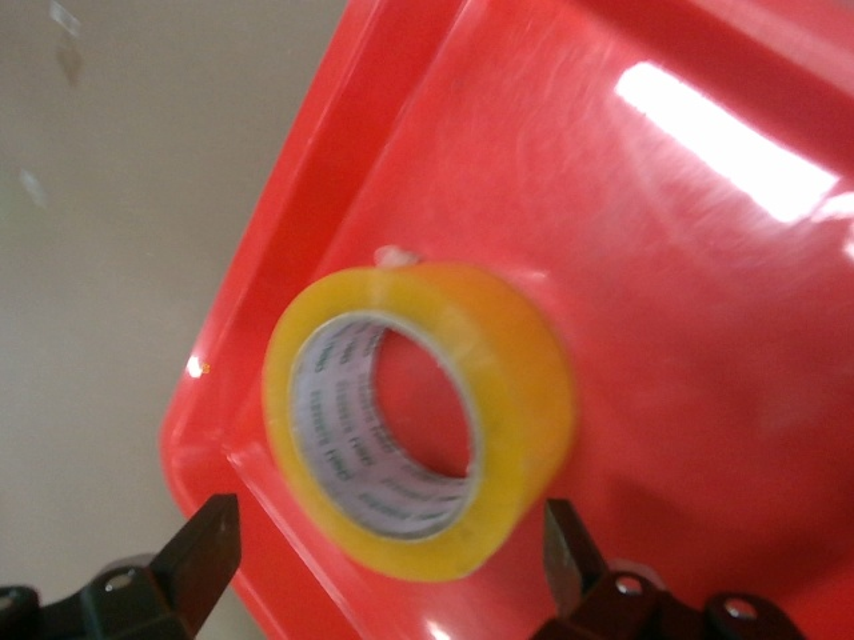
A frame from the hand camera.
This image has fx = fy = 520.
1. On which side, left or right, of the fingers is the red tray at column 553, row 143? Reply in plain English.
Compared with the jaws, the red tray at column 553, row 143 is off to the right.
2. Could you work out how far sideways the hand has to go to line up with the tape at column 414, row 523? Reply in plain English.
Lining my fingers up with the tape at column 414, row 523 takes a sideways move of 0.5 centimeters right.
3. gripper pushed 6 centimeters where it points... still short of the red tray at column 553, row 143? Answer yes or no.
no
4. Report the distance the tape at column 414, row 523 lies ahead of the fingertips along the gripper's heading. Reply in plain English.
Only counting the approach direction, the tape at column 414, row 523 is forward of the fingertip plane by 2.0 centimeters.
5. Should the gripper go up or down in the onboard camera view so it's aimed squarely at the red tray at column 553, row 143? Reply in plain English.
From the wrist cam's viewpoint, getting the tool on the red tray at column 553, row 143 means going up.
